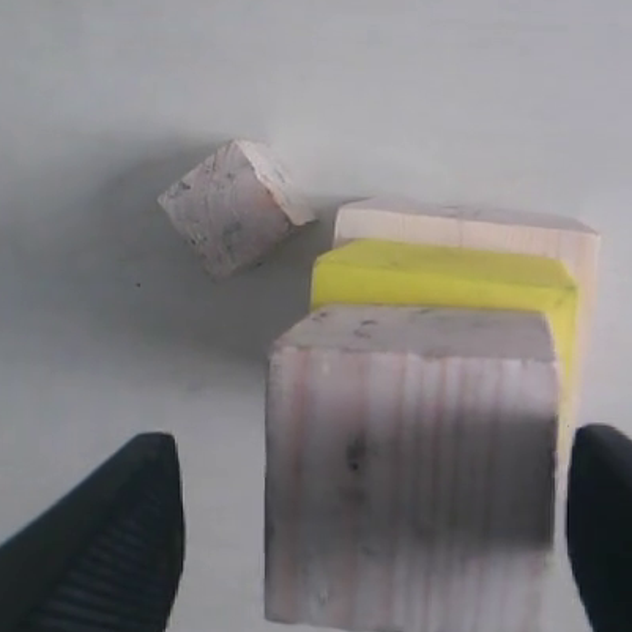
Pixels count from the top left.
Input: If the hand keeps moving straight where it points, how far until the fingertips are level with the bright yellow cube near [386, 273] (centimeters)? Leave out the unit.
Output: 6.6
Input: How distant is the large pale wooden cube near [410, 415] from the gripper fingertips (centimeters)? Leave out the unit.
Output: 1.2
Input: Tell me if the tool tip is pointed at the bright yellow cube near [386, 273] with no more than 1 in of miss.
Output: yes
